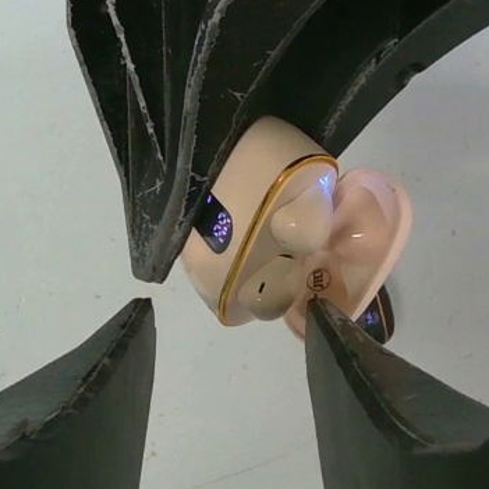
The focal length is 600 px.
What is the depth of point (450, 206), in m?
0.490
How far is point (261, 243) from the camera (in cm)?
13.8
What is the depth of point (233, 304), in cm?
15.0
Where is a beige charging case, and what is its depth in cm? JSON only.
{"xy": [298, 237], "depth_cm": 13.5}
